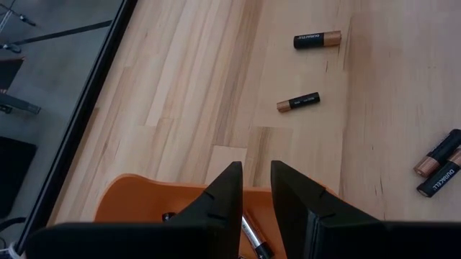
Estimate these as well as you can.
- Should a centred tool travel away from or towards the left side of the frame to grab the black-and-copper battery at (436, 157)?
= away from
- Which way should the black-and-copper battery at (436, 157) be pushed to move it toward the middle of the photo, left or right?
= left
